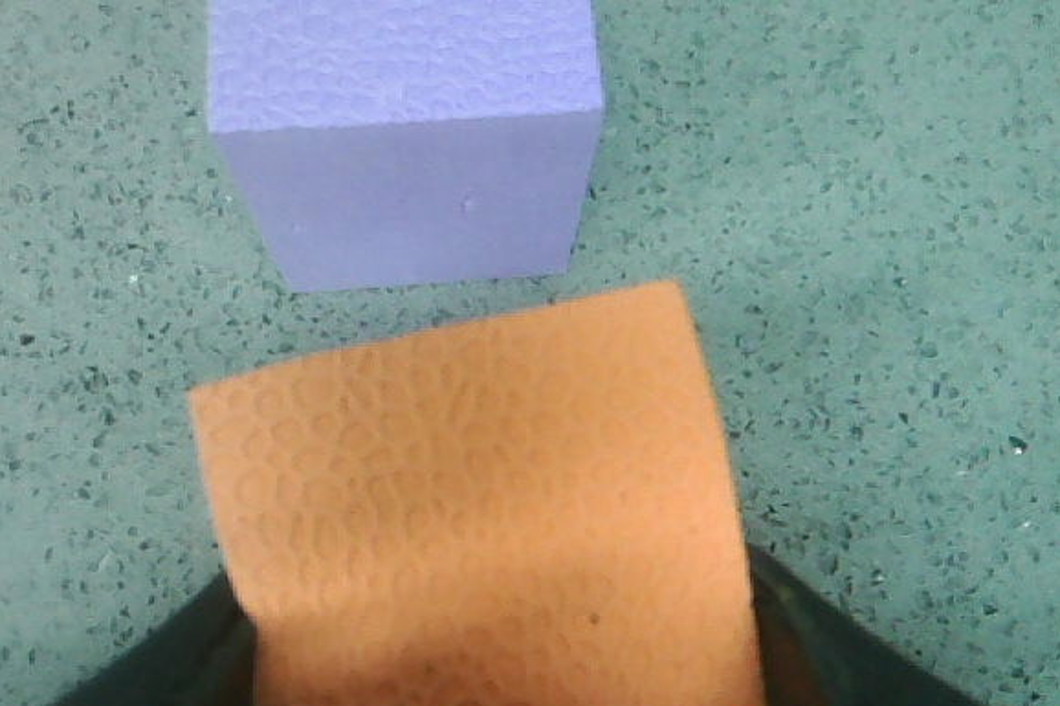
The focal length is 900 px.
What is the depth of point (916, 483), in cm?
18.0
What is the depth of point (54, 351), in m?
0.187
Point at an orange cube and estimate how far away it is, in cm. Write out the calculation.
Location: (481, 587)
Endpoints: (252, 622), (745, 553)
Span in the image = √((745 − 252)² + (622 − 553)²) = 498 px
True span ≈ 5.3 cm
Depth = focal length × true span ÷ span in the image = 900 × 5.3 ÷ 498 = 9.6 cm
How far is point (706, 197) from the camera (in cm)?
19.9
